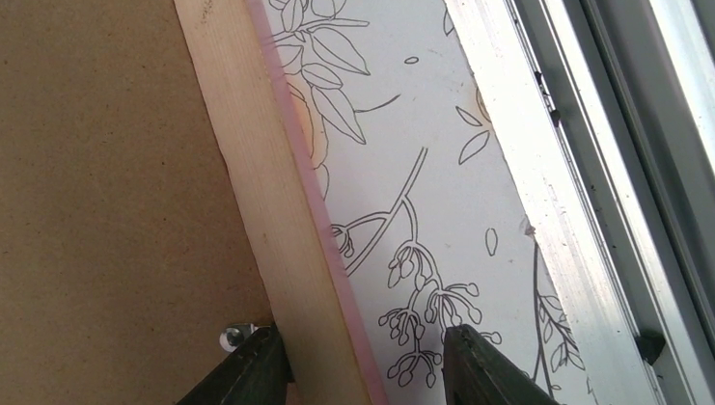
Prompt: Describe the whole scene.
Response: A pale wooden strip with a pink edge runs diagonally across the view, with a plain brown surface to its left. To its right is a white surface with dark botanical line drawings, bordered by silvery metal rails. Two dark gripper fingers reach in from the bottom, one on each side of the strip.

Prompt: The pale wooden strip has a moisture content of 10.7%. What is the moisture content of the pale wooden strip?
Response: The pale wooden strip has a moisture content of 10.7%.

Prompt: Given 7 centimeters, is the aluminium rail at (563, 161) nearer the camera than that?
Response: no

Prompt: Estimate the distance from the camera to the point at (486, 140). Use cm. Leave out the unit.
Response: 10.4

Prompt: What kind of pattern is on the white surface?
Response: Line-drawn leaves, branches and berries

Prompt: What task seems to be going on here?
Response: Possibly handling or positioning a wooden strip

